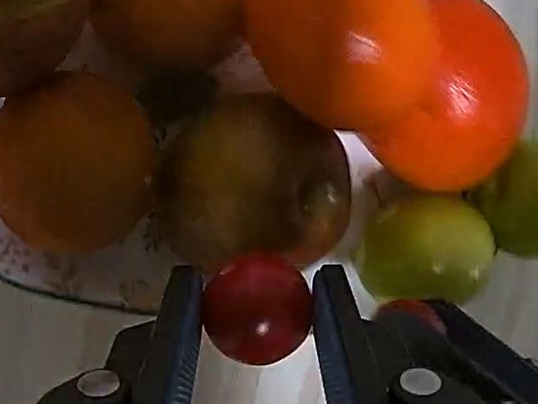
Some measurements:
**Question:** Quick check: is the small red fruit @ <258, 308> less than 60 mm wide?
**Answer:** yep

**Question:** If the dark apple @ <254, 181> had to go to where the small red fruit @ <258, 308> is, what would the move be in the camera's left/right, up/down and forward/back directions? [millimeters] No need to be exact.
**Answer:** right 1 mm, down 24 mm, back 42 mm

